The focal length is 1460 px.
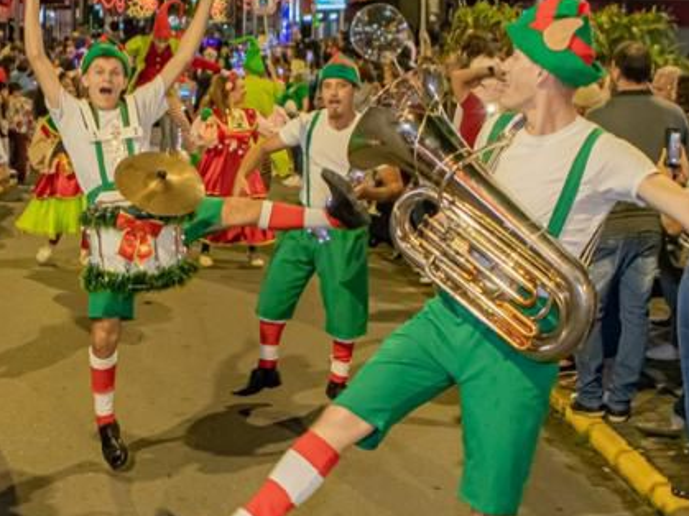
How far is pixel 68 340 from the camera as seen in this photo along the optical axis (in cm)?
1116

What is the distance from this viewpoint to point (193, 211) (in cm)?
723

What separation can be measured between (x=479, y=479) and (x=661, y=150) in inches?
171

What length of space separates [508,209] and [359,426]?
90cm

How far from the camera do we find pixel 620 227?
8842mm

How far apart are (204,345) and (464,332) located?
20.1 feet

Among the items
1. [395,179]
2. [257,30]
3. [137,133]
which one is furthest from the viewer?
[257,30]

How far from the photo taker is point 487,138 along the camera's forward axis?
18.9 ft

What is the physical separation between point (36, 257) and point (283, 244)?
21.1ft

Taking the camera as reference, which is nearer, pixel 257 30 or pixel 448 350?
pixel 448 350

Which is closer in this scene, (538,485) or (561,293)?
(561,293)

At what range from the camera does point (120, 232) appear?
7.91 metres

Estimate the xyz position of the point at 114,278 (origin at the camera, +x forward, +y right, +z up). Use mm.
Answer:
(7932, -1259, -113)

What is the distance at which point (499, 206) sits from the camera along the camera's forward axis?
16.8ft

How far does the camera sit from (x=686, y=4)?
4941 centimetres

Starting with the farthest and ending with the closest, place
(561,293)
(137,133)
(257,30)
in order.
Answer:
1. (257,30)
2. (137,133)
3. (561,293)

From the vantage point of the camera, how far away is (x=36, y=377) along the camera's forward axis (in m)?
9.90

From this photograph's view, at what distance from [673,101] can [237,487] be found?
4.98m

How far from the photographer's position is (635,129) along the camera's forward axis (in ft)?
29.4

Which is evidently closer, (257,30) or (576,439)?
(576,439)

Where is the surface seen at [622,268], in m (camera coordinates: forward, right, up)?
(8.96, 1.60, -0.06)

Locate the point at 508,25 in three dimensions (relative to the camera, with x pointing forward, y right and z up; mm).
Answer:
(5295, 562, 816)

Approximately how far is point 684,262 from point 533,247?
3542mm
